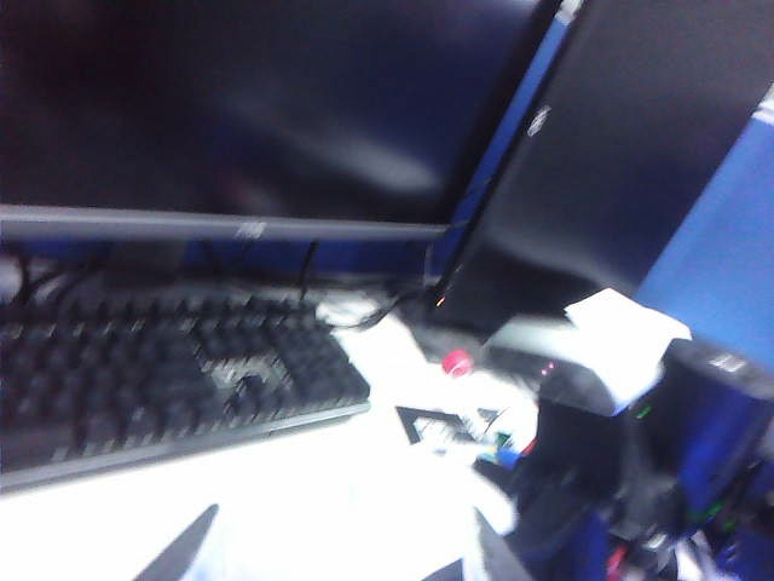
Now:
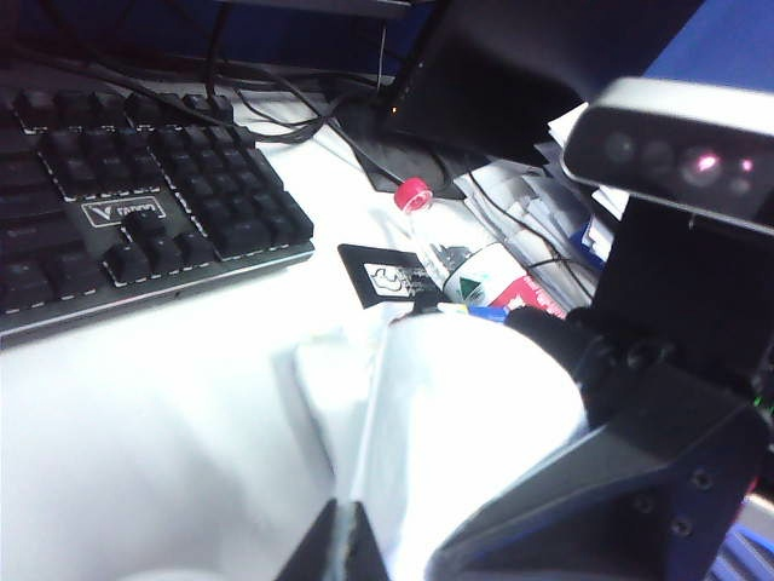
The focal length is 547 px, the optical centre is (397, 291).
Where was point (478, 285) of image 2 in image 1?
[508, 437]
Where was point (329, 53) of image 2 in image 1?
[391, 264]
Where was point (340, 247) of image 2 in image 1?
[396, 408]
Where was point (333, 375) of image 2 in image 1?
[383, 501]
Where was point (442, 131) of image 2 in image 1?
[481, 316]
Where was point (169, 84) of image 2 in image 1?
[275, 292]
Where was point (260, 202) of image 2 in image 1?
[332, 370]
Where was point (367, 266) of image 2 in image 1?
[417, 423]
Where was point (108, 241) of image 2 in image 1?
[228, 394]
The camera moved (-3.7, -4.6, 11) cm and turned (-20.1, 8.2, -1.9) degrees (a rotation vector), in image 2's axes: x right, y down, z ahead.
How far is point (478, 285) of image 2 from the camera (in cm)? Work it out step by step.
Match in image 1: (508, 437)
Lens distortion: small
Without the rotation = (508, 437) rotated by (20.1, -8.2, 1.9) degrees = (424, 243)
Shift in x = 424 - 478 = -54 px
Pixels from centre = 424 - 397 = 27 px
Depth = (focal length × move right - pixels from centre × move ahead) / shift = (547 × (-3.7) - 27 × 11) / (-54) = (-2023.9 - 297) / (-54) = -2320.9 / (-54) = 43.0 cm
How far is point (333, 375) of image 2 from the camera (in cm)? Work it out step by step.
Match in image 1: (383, 501)
Lens distortion: small
Without the rotation = (383, 501) rotated by (20.1, -8.2, 1.9) degrees = (303, 299)
Shift in y = 299 - 375 = -76 px
Pixels from centre = 299 - 291 = 8 px
Depth = (focal length × move down - pixels from centre × move ahead) / shift = (547 × (-4.6) - 8 × 11) / (-76) = (-2516.2 - 88) / (-76) = -2604.2 / (-76) = 34.3 cm
